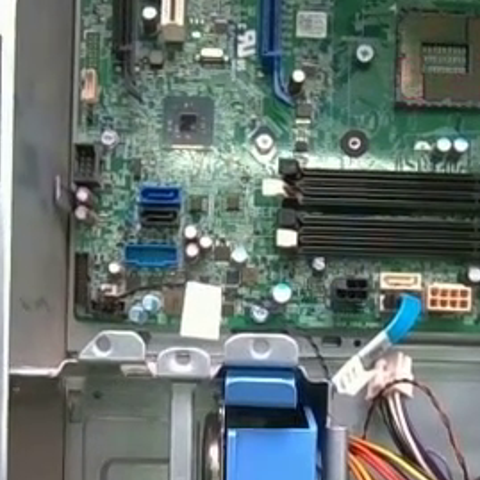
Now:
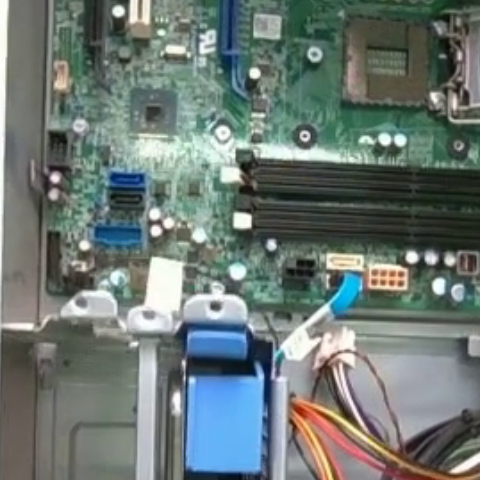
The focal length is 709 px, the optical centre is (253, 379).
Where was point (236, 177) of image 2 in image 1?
[279, 190]
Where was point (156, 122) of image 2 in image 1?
[191, 132]
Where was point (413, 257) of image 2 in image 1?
[477, 275]
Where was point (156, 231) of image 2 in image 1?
[192, 250]
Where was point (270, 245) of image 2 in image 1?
[317, 264]
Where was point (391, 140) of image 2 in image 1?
[451, 144]
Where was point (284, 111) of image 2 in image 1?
[331, 116]
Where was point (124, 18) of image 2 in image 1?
[155, 20]
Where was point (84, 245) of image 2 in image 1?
[114, 267]
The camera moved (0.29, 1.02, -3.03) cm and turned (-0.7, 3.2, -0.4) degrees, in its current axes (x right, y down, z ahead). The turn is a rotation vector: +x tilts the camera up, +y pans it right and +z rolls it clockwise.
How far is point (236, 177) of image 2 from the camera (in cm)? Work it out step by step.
In image 1: (279, 190)
Lens distortion: small
Corrected for the turn = (279, 190) rotated by (0.7, -3.2, 0.4) degrees = (241, 181)
Parallax in x = 241 - 236 = 5 px, too small to triangulate
Depth ~ 32.1 cm
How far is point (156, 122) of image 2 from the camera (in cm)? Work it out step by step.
In image 1: (191, 132)
Lens distortion: small
Corrected for the turn = (191, 132) rotated by (0.7, -3.2, 0.4) degrees = (152, 120)
Parallax in x = 152 - 156 = -4 px, too small to triangulate
Depth ~ 33.4 cm
